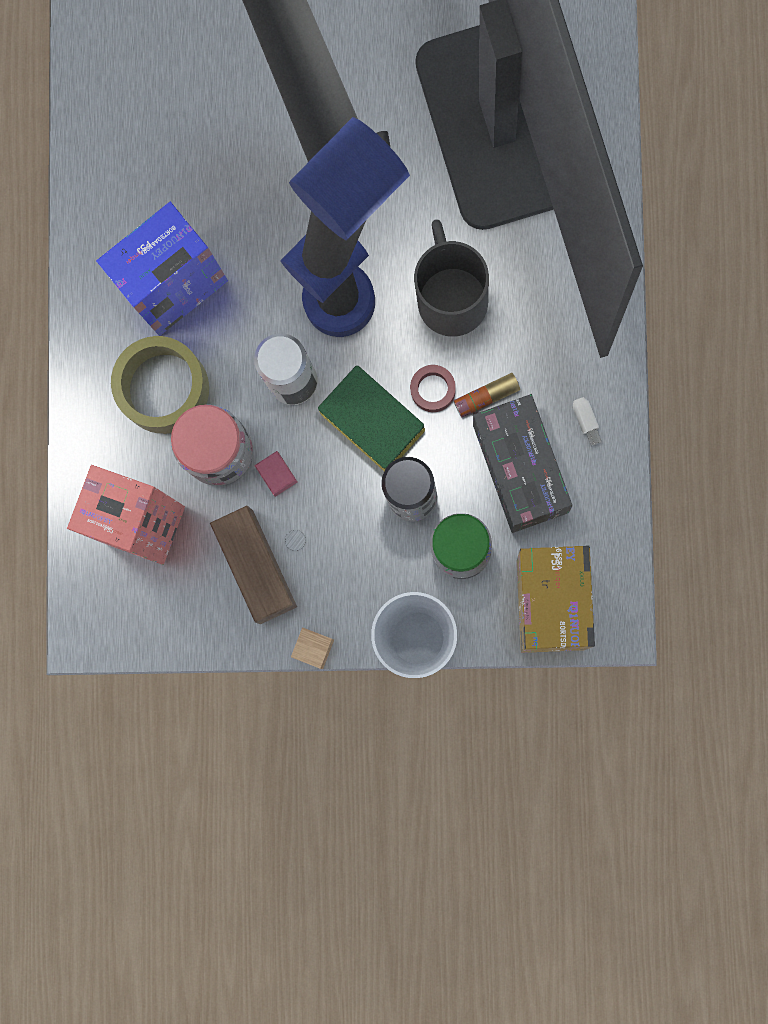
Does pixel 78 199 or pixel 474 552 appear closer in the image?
pixel 474 552

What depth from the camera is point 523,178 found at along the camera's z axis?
191.3 cm

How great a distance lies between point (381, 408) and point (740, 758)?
3.131 feet

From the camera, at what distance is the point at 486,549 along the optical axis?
1788 mm

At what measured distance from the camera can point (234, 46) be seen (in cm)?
195.5

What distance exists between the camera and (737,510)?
2562mm

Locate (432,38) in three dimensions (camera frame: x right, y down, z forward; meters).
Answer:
(0.053, -0.521, 1.944)

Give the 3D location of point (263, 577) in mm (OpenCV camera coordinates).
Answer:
(-125, 68, 1841)

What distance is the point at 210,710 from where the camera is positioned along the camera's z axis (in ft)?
8.442

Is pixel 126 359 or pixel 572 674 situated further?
pixel 572 674

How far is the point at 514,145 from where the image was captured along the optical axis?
1917 mm

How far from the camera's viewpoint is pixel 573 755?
2.539 m

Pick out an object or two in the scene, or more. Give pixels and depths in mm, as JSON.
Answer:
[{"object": "can", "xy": [286, 369], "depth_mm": 1779}]

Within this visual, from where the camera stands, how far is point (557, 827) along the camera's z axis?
2530 millimetres

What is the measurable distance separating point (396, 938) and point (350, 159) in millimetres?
1548

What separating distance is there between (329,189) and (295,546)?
2.331 ft

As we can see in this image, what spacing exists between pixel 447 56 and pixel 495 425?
427 millimetres

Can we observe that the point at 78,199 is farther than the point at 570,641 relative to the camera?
Yes
